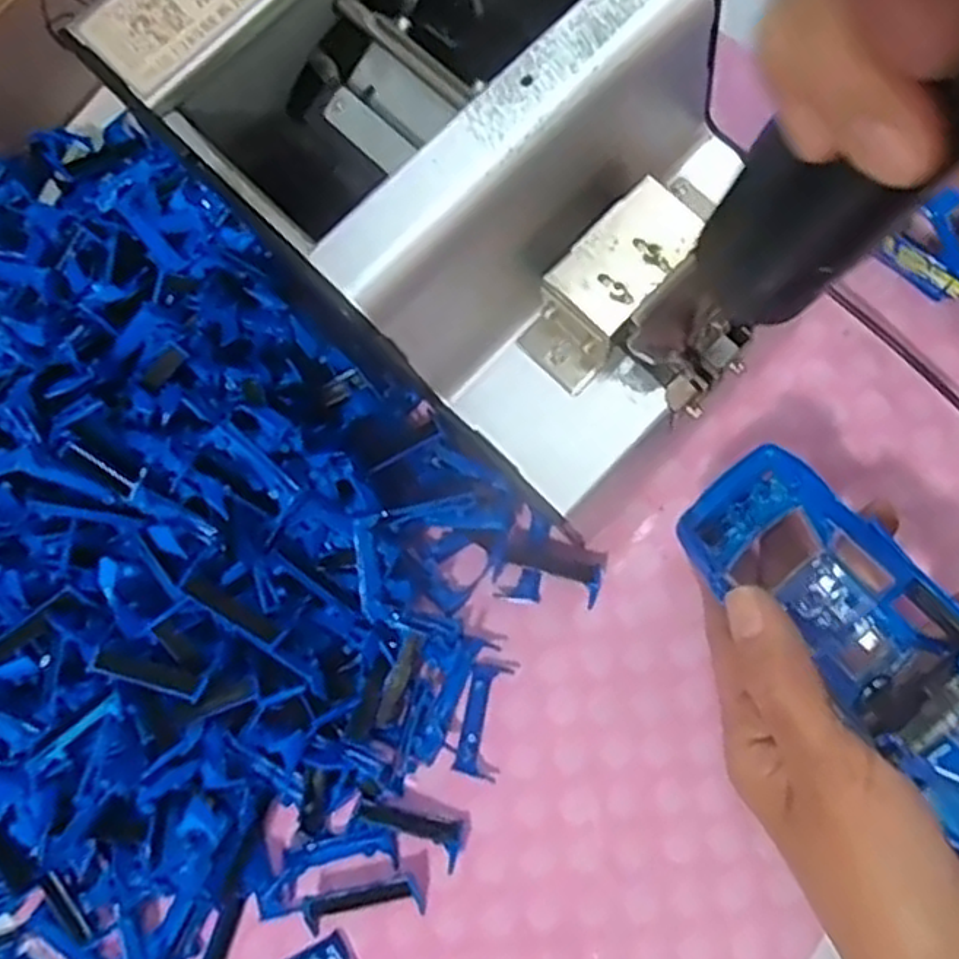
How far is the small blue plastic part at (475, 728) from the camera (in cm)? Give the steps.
Edges: (488, 661), (472, 778)
Actual size ≈ 4.2 cm
Size in pixels = √((488 − 472)² + (778 − 661)²) = 118 px
Focal length ≈ 900 px
Distance from the camera = focal length × actual size ÷ size in pixels = 900 × 4.2 ÷ 118 = 32.0 cm
